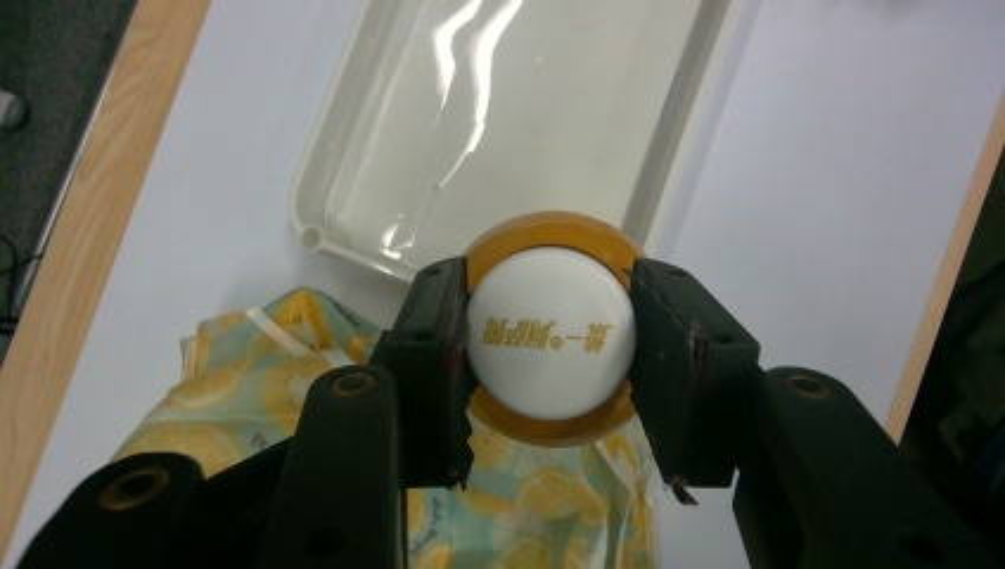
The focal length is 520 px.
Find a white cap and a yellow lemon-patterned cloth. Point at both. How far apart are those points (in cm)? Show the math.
White cap: at (548, 307), depth ≈ 9.6 cm
Yellow lemon-patterned cloth: at (553, 508), depth ≈ 25.3 cm
Difference in the image plane ≈ 10.7 cm
Depth difference = 25.3 - 9.6 = 15.7 cm
Distance = √(difference in the image plane² + depth difference²) = √(10.7² + 15.7²) = 19.0 cm
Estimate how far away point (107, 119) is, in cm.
38.8
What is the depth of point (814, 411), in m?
0.066
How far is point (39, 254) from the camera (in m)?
1.075
